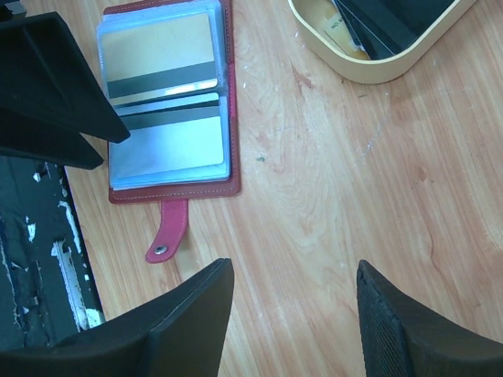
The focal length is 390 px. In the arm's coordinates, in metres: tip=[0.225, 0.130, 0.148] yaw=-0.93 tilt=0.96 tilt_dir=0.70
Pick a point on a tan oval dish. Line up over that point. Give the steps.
Tan oval dish: at (368, 72)
Going straight down, the gripper lands at: (316, 261)
Error right in the image ≈ 0.038 m
Error up in the image ≈ 0.124 m
Image right, in the arm's axes = (cos(yaw), sin(yaw)) = (cos(-0.93), sin(-0.93)) = (0.598, -0.802)
Image up, in the arm's axes = (-sin(yaw), cos(yaw)) = (0.802, 0.598)
Move = error right × image right + error up × image up = 0.038 × (0.598, -0.802) + 0.124 × (0.802, 0.598) = (0.122, 0.044) m
New position = tip + move = (0.225, 0.130) + (0.122, 0.044) = (0.347, 0.174) m
Distance to move = √(0.122² + 0.044²) = 0.130 m
Already lined up (within 0.02 m)? 0.130 ≥ 0.02, so no
